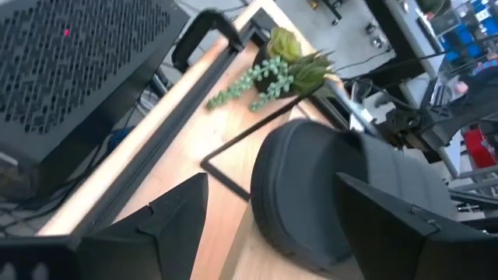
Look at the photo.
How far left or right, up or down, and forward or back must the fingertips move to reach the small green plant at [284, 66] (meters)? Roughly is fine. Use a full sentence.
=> Along the gripper's own axes, the small green plant at [284, 66] is offset from the fingertips by 0.04 m to the right, 0.03 m up and 0.29 m forward.
